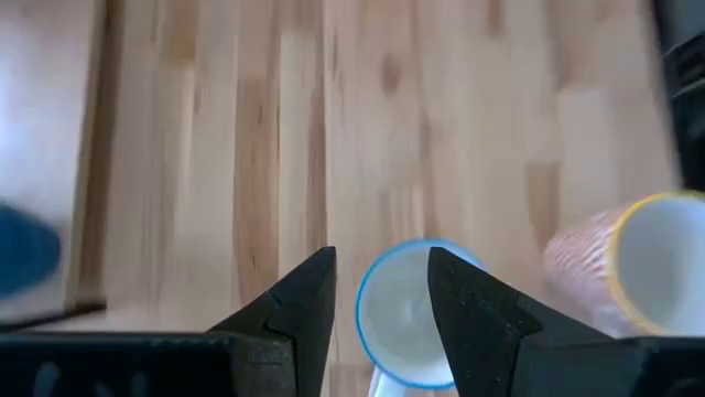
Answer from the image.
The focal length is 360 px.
Estimate the distance from the fingertips to the red-patterned white mug. Give it in inches.
7.2
